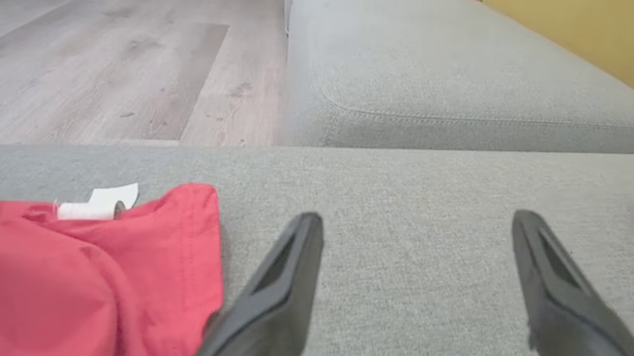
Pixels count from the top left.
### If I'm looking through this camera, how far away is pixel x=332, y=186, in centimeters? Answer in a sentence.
Measured from the camera, pixel x=332, y=186 is 32.2 centimeters away.

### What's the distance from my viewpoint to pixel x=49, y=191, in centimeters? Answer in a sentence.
In camera coordinates, pixel x=49, y=191 has a depth of 31.9 centimeters.

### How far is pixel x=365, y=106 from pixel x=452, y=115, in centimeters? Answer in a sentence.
distance from pixel x=365, y=106 to pixel x=452, y=115 is roughly 10.8 centimeters

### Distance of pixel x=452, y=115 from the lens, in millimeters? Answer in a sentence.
The z-distance from the camera to pixel x=452, y=115 is 575 millimeters.

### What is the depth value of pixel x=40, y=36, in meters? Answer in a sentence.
Pixel x=40, y=36 has a depth from the camera of 1.916 meters.

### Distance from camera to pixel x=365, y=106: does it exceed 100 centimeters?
no

